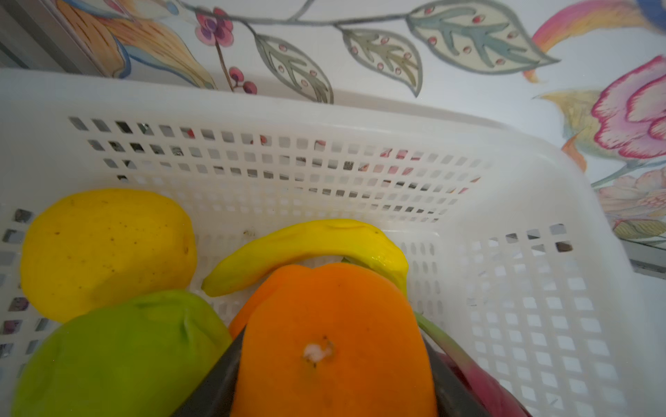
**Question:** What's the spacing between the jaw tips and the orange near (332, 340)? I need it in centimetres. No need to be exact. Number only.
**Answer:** 4

